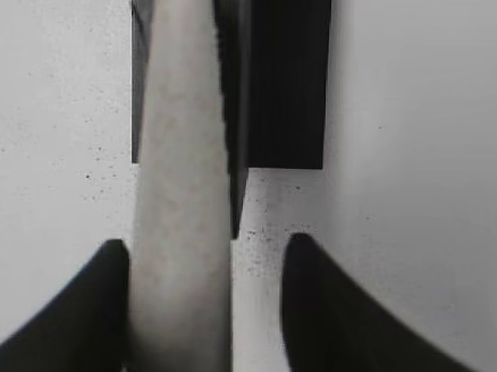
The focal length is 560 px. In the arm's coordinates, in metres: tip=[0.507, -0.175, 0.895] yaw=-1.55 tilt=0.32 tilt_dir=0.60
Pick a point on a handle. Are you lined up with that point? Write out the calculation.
Handle: at (180, 199)
Where the gripper would land: (209, 281)
Gap right in the picture ≈ 0.001 m
Gap up in the picture ≈ 0.025 m
Picture right, in the arm's axes = (cos(yaw), sin(yaw)) = (cos(-1.55), sin(-1.55)) = (0.021, -1.000)
Picture up, in the arm's axes = (-sin(yaw), cos(yaw)) = (1.000, 0.021)
Move = gap right × picture right + gap up × picture up = 0.001 × (0.021, -1.000) + 0.025 × (1.000, 0.021) = (0.025, 0.000) m
New position = tip + move = (0.507, -0.175) + (0.025, 0.000) = (0.532, -0.175) m
Distance to move = √(0.025² + 0.000²) = 0.025 m
Lined up (within 0.02 m)? 0.025 ≥ 0.02, so no
